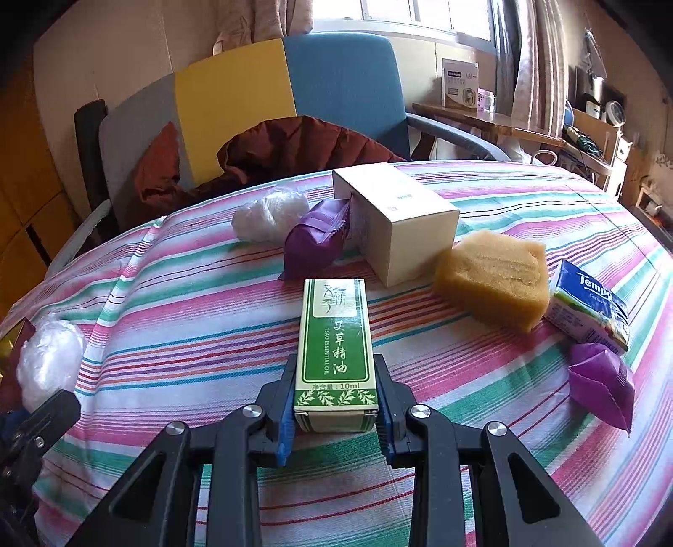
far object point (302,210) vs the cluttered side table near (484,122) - The cluttered side table near (484,122)
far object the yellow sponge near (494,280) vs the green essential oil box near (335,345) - The yellow sponge
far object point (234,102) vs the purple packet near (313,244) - Point (234,102)
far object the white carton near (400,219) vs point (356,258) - Point (356,258)
